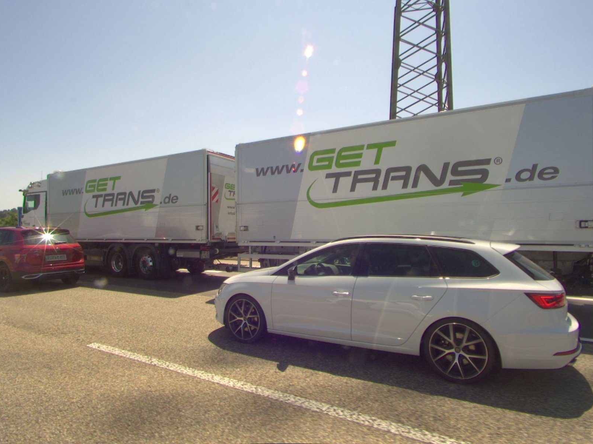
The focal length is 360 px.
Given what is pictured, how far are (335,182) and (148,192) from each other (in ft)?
20.4

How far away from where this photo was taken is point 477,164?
6674mm

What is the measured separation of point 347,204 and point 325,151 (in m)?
1.27

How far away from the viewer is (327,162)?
8117mm

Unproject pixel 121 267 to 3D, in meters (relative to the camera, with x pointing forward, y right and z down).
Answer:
(11.97, -5.88, 1.47)

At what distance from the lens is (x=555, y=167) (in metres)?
6.16

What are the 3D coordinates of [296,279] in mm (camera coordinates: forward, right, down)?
(4481, -2, 688)

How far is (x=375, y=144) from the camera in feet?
24.9

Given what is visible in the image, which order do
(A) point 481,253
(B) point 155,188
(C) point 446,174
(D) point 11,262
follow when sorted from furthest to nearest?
(B) point 155,188 → (D) point 11,262 → (C) point 446,174 → (A) point 481,253

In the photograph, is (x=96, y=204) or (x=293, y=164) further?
(x=96, y=204)

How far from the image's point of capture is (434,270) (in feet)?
12.5

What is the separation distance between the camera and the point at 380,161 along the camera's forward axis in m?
7.57

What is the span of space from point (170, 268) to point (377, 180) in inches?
273

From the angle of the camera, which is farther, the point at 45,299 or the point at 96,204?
the point at 96,204

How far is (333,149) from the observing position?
8.05 meters

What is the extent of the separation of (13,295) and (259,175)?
6344 mm

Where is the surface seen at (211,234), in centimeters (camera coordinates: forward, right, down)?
(979, -232, 33)

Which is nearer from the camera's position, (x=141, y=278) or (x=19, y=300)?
(x=19, y=300)

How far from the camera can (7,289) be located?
8.74m

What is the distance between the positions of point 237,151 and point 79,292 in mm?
5128

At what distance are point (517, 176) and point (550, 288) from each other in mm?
3522

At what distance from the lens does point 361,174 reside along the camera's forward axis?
771cm

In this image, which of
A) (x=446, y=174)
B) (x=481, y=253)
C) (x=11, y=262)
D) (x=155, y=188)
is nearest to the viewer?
(x=481, y=253)
